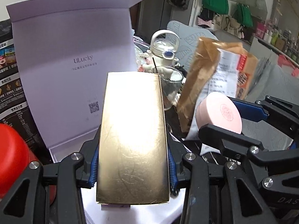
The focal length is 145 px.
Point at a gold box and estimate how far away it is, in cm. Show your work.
Pixel: (132, 139)
Opposite edges: (99, 137), (166, 139)
Span in pixels = √((166 − 99)² + (139 − 137)²) = 67 px
True span ≈ 4.4 cm
Distance = focal length × true span / span in pixels = 145 × 4.4 / 67 = 9.5 cm
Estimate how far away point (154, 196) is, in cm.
7.0
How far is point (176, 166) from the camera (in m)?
0.073
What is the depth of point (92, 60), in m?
0.242
